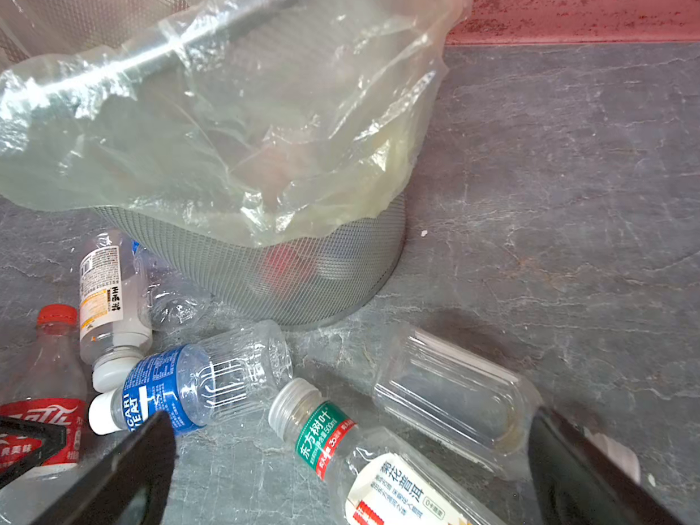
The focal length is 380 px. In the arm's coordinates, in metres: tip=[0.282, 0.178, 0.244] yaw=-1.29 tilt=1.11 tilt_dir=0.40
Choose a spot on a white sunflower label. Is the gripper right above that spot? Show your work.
White sunflower label: pixel (374, 472)
Spot straight below the gripper: (412, 476)
Error right in the picture ≈ -0.024 m
Error up in the picture ≈ 0.003 m
Picture right, in the arm's axes = (cos(yaw), sin(yaw)) = (cos(-1.29), sin(-1.29)) = (0.277, -0.961)
Picture up, in the arm's axes = (-sin(yaw), cos(yaw)) = (0.961, 0.277)
Move = error right · picture right + error up · picture up = -0.024 · (0.277, -0.961) + 0.003 · (0.961, 0.277) = (-0.004, 0.024) m
Goal = tip + move = (0.282, 0.178) + (-0.004, 0.024) = (0.278, 0.202) m
Length of the move = √((-0.004)² + 0.024²) = 0.024 m
Lined up (within 0.02 m)? 0.024 ≥ 0.02, so no
